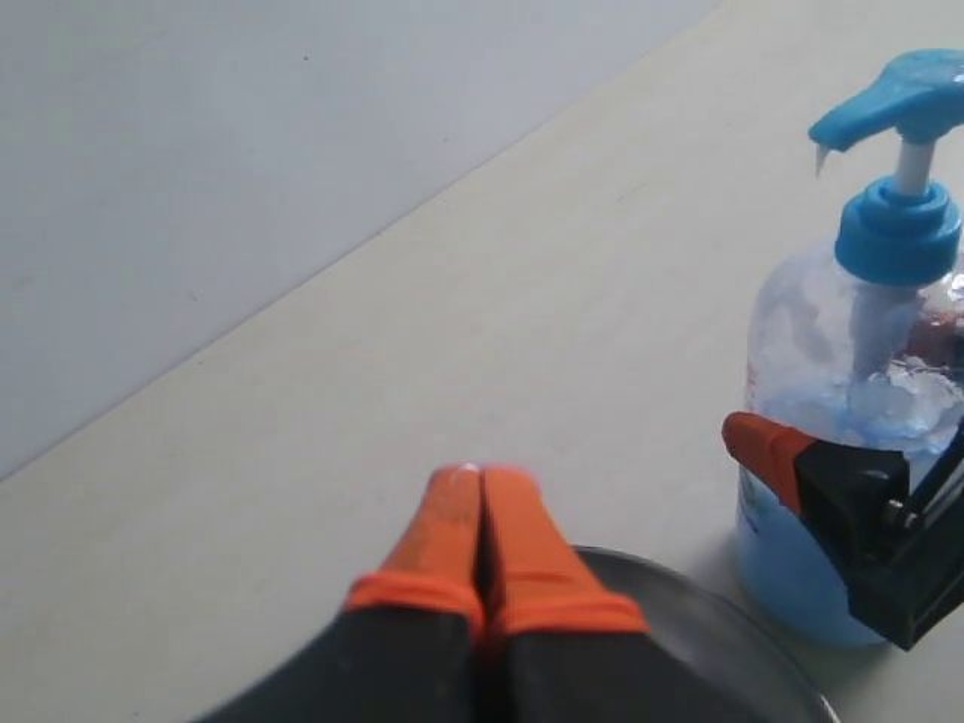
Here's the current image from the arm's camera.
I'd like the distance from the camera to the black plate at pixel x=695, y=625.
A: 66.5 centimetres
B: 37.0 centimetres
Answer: B
